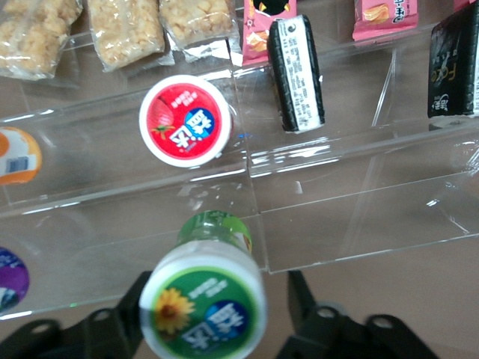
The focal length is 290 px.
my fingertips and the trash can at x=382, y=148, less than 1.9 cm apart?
I can't spot any trash can.
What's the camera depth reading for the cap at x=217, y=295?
12.1 cm
